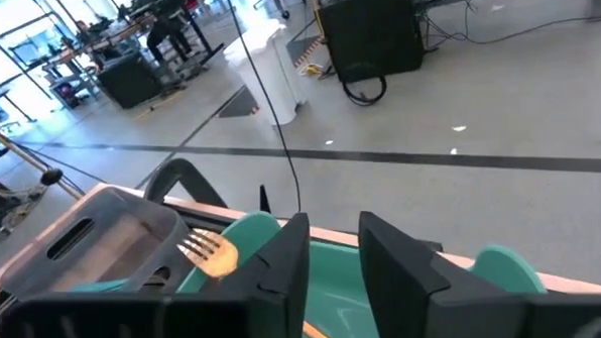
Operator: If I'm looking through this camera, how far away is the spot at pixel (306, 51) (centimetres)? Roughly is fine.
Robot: 314 cm
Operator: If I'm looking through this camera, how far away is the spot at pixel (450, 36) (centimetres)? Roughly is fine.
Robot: 226 cm
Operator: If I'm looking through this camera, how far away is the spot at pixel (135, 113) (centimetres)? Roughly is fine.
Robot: 401 cm
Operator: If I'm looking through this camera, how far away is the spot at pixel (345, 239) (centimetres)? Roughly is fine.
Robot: 28 cm
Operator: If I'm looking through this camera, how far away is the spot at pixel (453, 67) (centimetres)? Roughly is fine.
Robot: 199 cm
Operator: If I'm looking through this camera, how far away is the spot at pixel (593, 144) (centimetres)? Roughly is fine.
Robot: 121 cm
